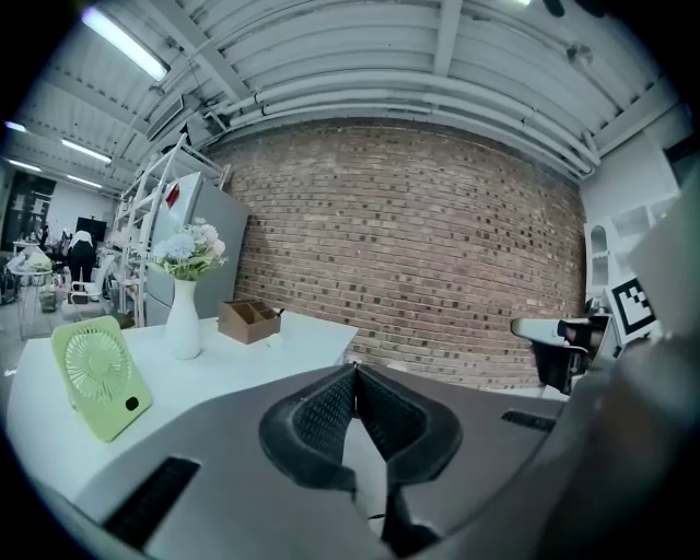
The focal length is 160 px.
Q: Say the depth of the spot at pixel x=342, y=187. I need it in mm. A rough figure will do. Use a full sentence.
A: Measured from the camera, the spot at pixel x=342, y=187 is 1171 millimetres away.
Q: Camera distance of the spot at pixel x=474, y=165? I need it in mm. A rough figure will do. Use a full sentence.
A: The spot at pixel x=474, y=165 appears at a camera distance of 1006 millimetres.
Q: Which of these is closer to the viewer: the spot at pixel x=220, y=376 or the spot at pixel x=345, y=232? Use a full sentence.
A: Looking at the spot at pixel x=220, y=376 and the spot at pixel x=345, y=232, what sits nearer the lens is the spot at pixel x=220, y=376.
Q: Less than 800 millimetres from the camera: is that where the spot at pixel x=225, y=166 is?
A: no
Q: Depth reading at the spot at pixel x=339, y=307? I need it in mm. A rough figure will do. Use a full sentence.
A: The distance between the lens and the spot at pixel x=339, y=307 is 1153 millimetres.
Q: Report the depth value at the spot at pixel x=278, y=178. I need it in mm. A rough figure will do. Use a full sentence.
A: The spot at pixel x=278, y=178 sits 1268 millimetres from the camera.
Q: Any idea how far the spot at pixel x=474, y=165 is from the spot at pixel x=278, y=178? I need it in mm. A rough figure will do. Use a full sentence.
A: The real-world distance between the spot at pixel x=474, y=165 and the spot at pixel x=278, y=178 is approximately 1680 millimetres.
